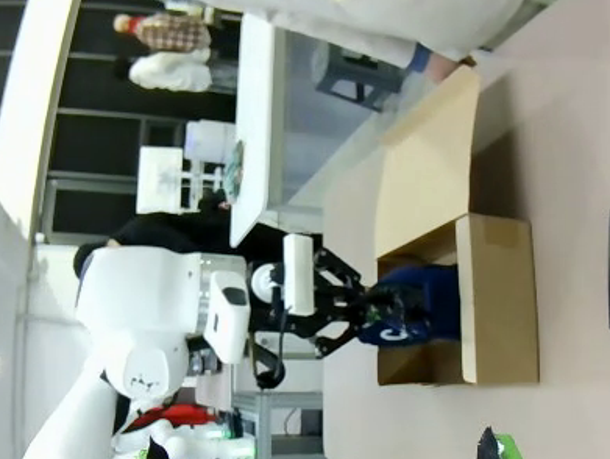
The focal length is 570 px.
From where the picture was taken, the spot at (53,188) is about 649 cm away.
The box at (498,297) is at a depth of 57 cm.
Of the two, the spot at (255,317) and the spot at (319,124), the one nearest the camera is the spot at (255,317).
The spot at (393,442) appears at a camera distance of 88 cm.
The straight-line distance between the box at (498,297) and the spot at (187,166) is 424 cm.
The camera's distance to the spot at (167,355) comes out to 56 cm.
Of the spot at (187,166) and the spot at (585,309), the one farther from the camera is the spot at (187,166).
